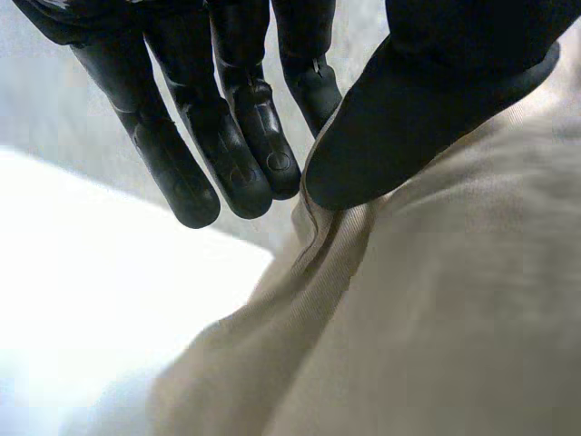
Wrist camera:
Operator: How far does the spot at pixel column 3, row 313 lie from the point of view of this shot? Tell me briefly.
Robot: 32.2 centimetres from the camera.
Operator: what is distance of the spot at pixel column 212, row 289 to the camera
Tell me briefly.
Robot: Depth: 50.8 centimetres.
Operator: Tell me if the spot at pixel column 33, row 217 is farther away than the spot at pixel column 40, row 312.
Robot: yes
